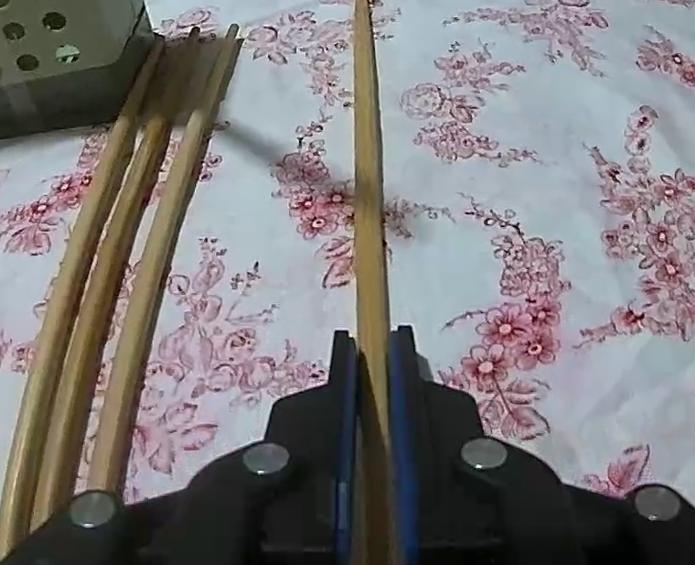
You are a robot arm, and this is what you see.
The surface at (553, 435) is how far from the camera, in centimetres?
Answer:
12.3 centimetres.
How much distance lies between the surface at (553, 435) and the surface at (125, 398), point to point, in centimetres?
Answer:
10.6 centimetres
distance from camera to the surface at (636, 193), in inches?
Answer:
6.4 inches or so.
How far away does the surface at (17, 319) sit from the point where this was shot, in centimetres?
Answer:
The surface at (17, 319) sits about 15.2 centimetres away.
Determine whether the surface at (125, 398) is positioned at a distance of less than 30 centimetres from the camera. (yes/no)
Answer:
Yes.
